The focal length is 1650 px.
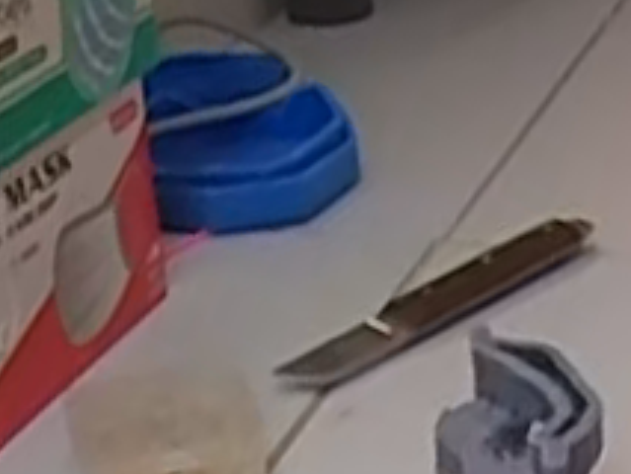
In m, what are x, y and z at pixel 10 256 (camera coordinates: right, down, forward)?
(-0.091, 0.006, 0.488)

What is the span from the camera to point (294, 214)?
65.1 cm

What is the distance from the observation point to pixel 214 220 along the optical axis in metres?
0.66

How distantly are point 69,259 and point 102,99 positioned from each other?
5.4 centimetres

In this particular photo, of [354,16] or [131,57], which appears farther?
[354,16]

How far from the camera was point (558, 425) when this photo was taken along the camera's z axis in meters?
0.43

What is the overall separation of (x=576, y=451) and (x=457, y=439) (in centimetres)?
5.9

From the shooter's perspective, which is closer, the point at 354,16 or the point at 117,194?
the point at 117,194

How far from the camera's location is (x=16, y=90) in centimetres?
48.5

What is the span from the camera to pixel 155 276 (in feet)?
1.94

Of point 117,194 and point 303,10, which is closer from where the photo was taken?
point 117,194

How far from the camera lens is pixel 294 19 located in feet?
3.02

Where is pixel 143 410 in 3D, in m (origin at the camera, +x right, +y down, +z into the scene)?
(-0.050, 0.051, 0.480)

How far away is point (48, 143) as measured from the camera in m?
0.51

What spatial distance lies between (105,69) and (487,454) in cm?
17.9

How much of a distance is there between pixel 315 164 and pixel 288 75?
0.264ft

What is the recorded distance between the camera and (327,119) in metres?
0.69

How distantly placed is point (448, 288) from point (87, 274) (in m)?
0.12

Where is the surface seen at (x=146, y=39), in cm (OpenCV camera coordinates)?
(-5.7, -6.7, 56.0)

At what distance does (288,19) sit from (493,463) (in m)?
0.50

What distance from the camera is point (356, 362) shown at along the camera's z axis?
0.54 metres
